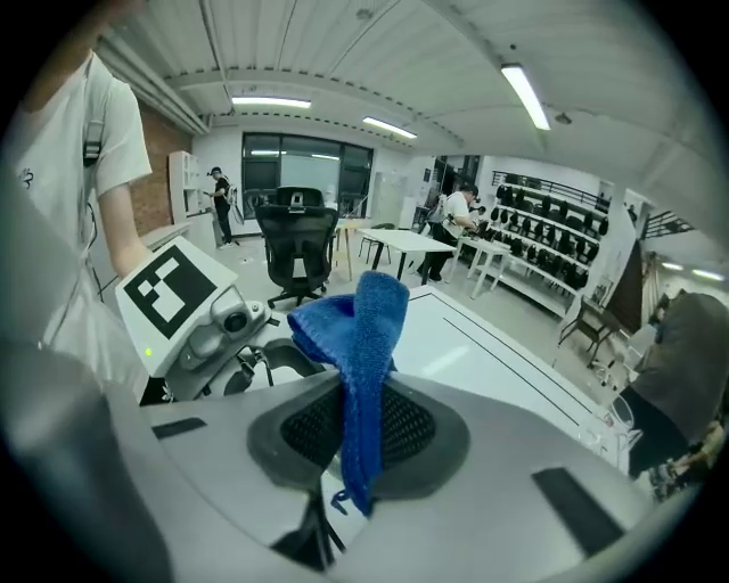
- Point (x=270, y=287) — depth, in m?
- 2.01m
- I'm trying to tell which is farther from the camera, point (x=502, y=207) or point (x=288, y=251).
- point (x=502, y=207)
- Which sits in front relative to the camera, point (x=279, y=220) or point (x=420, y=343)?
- point (x=420, y=343)
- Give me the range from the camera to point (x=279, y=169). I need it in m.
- 3.66m
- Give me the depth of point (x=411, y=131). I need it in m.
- 2.92m
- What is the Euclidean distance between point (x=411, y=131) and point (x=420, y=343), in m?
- 4.46m
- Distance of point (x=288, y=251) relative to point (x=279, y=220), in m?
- 0.22m
